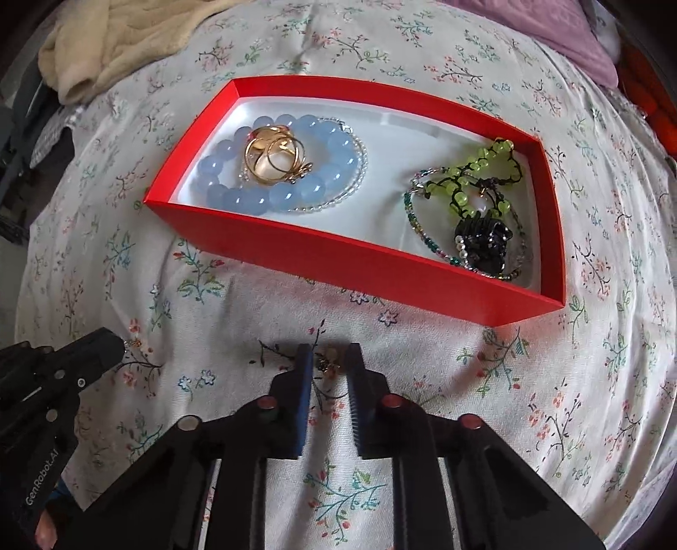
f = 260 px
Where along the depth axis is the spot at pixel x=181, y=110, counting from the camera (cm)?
20.1 cm
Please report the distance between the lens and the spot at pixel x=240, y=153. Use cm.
12.3 cm
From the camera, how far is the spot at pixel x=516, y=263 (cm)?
10.3 cm
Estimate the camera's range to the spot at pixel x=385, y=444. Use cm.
6.6 cm
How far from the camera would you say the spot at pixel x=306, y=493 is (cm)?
11.8 cm
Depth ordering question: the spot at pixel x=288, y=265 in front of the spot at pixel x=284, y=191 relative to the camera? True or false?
false
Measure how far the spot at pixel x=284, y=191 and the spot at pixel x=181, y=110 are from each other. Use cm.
22.5 cm
